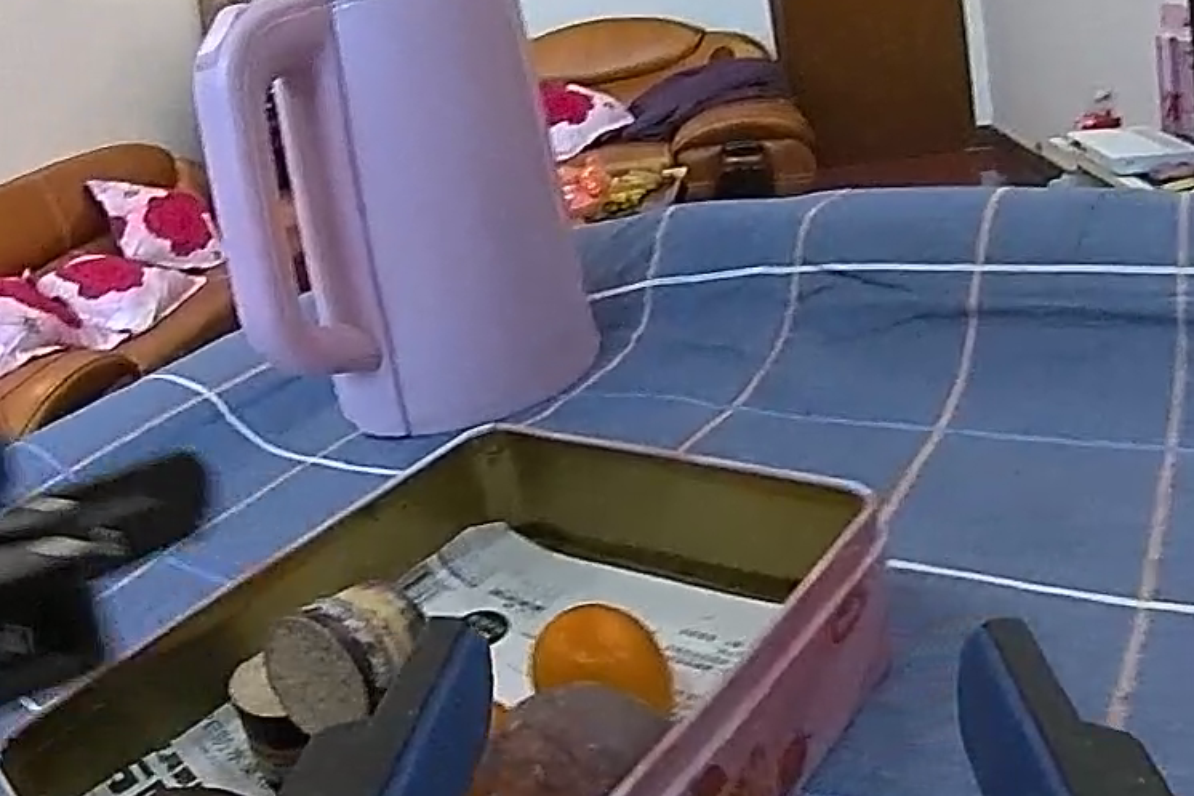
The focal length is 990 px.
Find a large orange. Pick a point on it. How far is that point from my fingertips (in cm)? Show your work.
Where the fingertips would meet: pixel (725, 651), depth ≈ 12.9 cm
Large orange: pixel (596, 639), depth ≈ 23.7 cm
Forward = object depth − fingertip depth = 23.7 − 12.9 = 10.8 cm
Right of the fingertips ≈ -3.1 cm
Down from the fingertips ≈ 2.8 cm
Distance = √(forward² + right² + down²) = √(10.8² + (-3.1)² + 2.8²) = 11.6 cm
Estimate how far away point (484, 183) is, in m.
0.423
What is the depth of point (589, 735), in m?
0.178
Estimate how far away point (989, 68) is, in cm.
417.2
